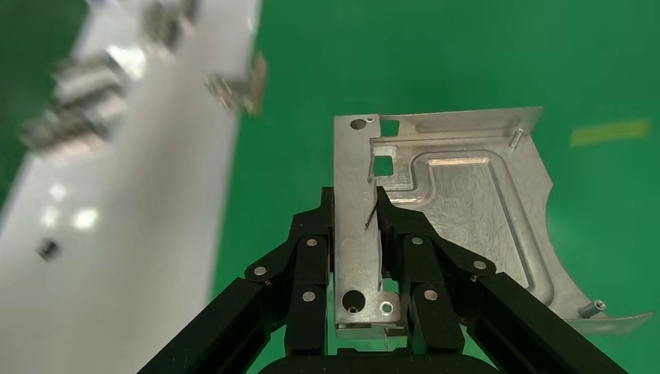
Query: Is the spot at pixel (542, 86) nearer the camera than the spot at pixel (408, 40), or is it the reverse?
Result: the spot at pixel (542, 86)
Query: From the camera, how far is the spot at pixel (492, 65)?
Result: approx. 31.3cm
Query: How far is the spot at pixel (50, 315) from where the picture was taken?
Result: approx. 32.4cm
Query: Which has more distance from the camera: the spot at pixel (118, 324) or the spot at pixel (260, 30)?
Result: the spot at pixel (260, 30)
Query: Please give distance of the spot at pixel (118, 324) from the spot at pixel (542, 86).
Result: approx. 43.4cm
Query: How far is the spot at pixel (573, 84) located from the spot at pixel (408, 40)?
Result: approx. 15.5cm
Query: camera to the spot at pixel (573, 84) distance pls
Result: approx. 28.8cm
